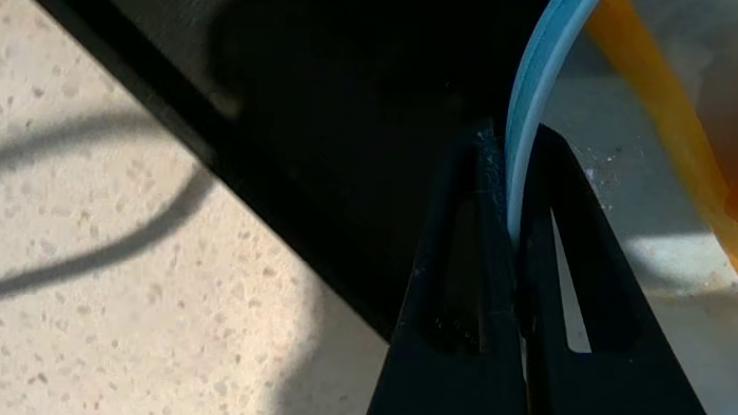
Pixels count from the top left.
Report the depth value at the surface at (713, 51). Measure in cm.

About 15 cm

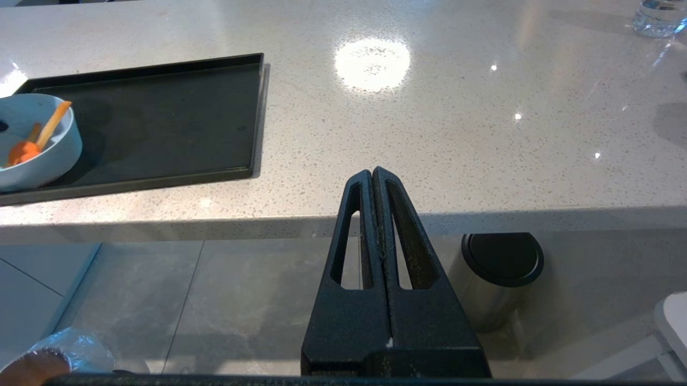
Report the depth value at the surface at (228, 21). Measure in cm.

About 60 cm

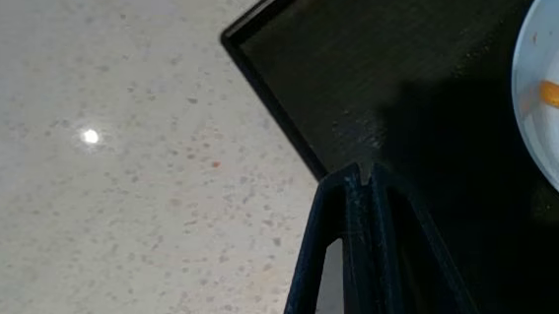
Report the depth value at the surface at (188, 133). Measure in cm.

About 31 cm

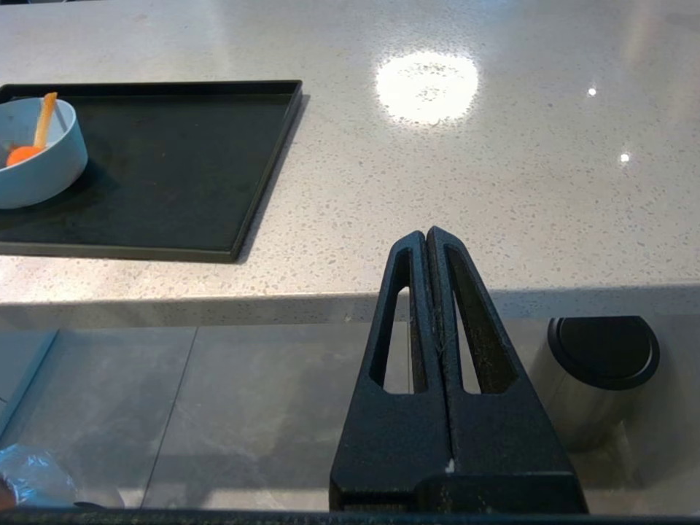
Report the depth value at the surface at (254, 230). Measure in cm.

About 37 cm

